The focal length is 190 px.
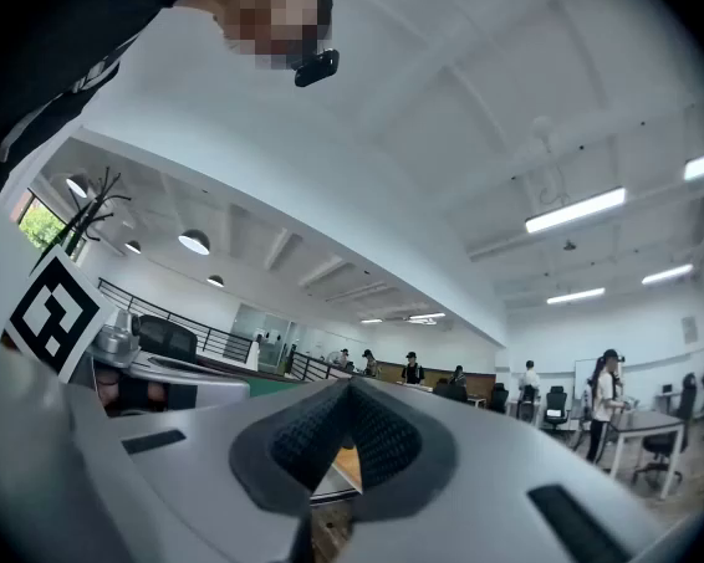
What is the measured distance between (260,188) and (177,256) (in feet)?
19.035

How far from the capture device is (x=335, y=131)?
183.9cm

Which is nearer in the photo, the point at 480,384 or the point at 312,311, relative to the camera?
the point at 480,384

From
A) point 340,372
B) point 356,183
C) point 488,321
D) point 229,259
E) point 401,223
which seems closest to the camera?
point 356,183

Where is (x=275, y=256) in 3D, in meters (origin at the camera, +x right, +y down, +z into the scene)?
(-2.189, -0.725, 5.122)

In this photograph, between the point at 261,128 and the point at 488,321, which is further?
the point at 488,321

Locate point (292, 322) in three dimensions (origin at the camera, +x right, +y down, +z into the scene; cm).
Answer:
(-205.6, 142.4, 624.3)

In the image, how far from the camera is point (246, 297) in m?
5.537

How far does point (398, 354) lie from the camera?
6083mm

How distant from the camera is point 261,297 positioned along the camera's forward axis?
579.6 cm

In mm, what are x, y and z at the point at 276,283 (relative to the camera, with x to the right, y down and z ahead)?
(-2575, 75, 6139)

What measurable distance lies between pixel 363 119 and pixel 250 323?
5940 millimetres

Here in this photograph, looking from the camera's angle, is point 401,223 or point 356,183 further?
point 401,223

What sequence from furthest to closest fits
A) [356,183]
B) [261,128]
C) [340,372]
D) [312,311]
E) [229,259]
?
[312,311]
[229,259]
[340,372]
[356,183]
[261,128]

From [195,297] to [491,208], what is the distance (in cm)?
738.4

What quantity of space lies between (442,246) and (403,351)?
4522mm

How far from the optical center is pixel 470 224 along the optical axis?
104.91 inches

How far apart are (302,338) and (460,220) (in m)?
5.780

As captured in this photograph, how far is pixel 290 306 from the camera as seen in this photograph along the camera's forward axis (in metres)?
6.250

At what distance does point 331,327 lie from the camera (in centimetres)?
684.4

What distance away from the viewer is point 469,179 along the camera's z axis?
2.052 meters

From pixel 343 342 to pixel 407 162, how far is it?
6.043m

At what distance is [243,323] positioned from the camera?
533.4cm
